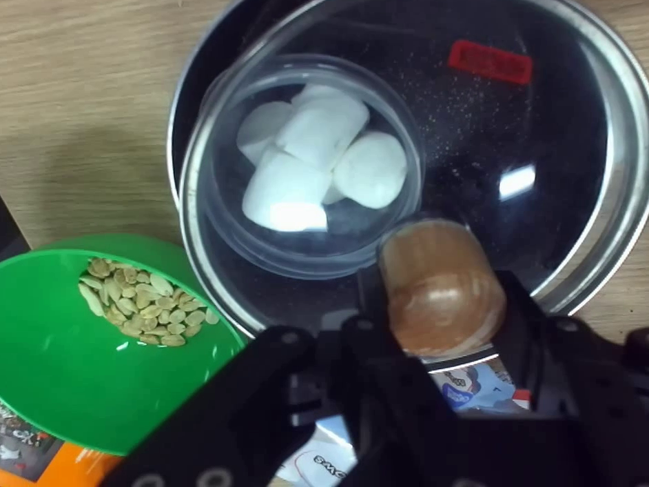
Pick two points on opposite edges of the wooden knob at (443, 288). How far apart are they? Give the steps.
Real size ~ 4.6 cm
Endpoints: (432, 218), (455, 356)
Size in the image = sqrt((455 - 432)**2 + (356 - 218)**2) = 140 px
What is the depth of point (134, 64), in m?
0.249
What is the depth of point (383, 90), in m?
0.190
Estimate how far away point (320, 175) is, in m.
0.199
